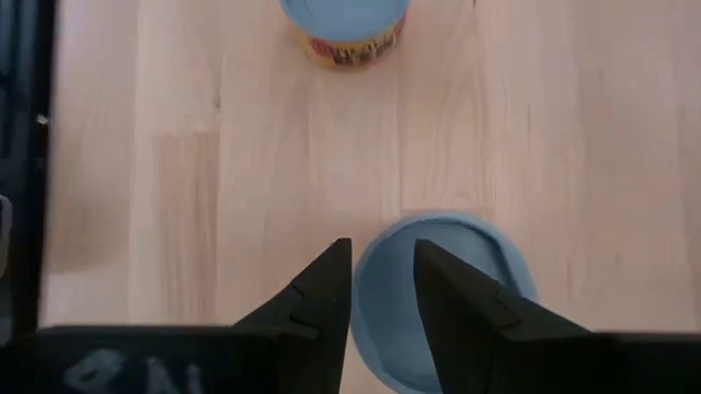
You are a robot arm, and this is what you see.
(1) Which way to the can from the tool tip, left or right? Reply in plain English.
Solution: Left, that's it.
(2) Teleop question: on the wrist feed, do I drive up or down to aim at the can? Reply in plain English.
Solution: Go up.
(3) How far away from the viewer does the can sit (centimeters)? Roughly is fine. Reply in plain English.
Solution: 16 centimeters, roughly.
